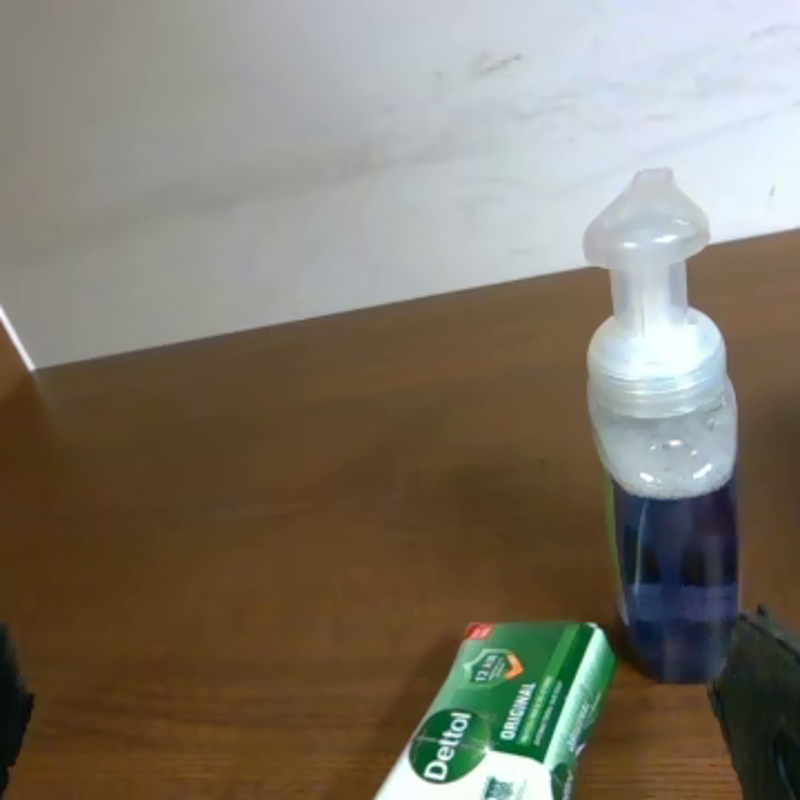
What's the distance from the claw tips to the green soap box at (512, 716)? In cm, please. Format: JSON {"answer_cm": 15.4}
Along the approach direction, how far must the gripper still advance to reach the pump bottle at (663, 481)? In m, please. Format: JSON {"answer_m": 0.115}
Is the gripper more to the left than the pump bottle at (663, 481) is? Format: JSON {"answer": true}
